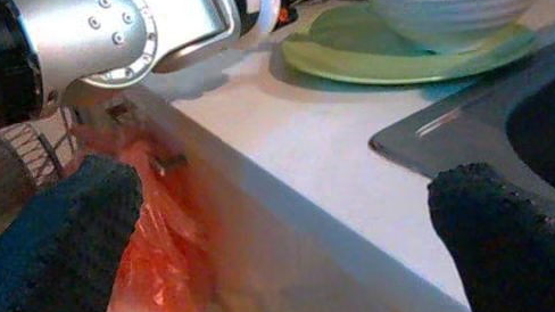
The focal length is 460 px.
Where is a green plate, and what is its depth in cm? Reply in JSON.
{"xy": [347, 47], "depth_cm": 46.1}
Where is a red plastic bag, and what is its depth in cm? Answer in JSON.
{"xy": [163, 284], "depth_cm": 45.3}
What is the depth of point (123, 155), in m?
0.48
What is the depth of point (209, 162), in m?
0.38
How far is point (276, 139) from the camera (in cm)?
33.0
